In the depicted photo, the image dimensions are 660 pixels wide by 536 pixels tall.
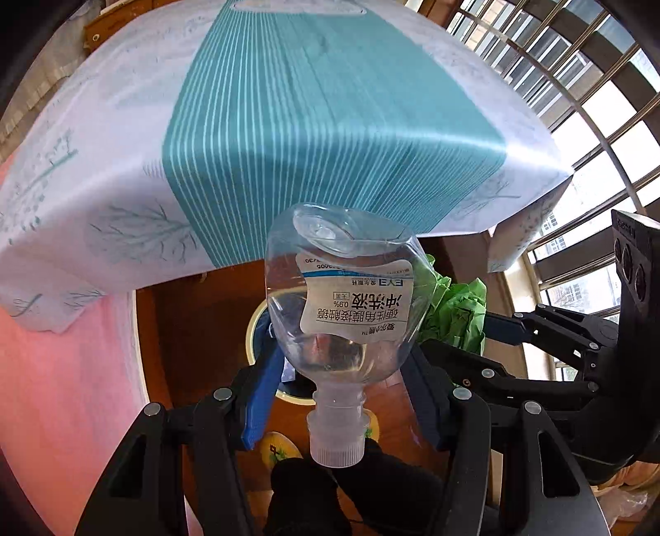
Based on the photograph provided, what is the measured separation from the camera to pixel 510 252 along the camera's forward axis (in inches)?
13.77

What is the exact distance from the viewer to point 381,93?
12.4cm

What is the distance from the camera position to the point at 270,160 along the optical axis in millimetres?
108

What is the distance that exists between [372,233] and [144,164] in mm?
112

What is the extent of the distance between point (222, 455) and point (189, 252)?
14.3 cm

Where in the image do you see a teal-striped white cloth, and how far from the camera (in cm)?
(309, 124), 10.4 cm

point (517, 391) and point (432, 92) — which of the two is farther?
point (432, 92)

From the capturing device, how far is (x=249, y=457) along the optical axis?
1.903 ft

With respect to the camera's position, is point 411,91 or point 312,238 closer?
point 312,238

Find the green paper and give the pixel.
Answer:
(454,309)

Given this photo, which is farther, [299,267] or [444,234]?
[444,234]

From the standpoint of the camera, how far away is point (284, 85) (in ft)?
0.359

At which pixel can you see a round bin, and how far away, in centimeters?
(254, 330), 45.9 centimeters

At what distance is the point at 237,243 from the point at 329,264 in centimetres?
10.2

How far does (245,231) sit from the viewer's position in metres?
0.155

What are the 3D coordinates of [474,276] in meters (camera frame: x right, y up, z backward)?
(0.414, 0.020, -0.709)

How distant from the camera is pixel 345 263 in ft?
0.299

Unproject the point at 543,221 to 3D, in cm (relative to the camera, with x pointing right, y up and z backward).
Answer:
(30.1, 9.2, -28.1)

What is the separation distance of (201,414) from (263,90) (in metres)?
0.153

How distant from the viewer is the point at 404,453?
685mm

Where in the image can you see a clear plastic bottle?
(342, 297)
